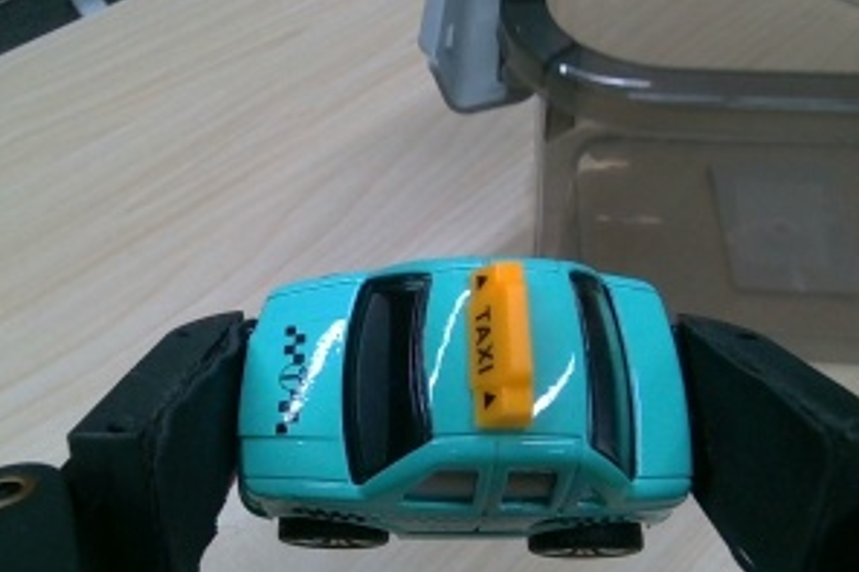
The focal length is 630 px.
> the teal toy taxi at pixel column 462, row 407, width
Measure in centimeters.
Approximately 3.4 cm.
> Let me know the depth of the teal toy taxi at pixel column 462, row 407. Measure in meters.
Approximately 0.066 m.
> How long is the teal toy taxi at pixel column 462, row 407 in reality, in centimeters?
Approximately 5.3 cm.
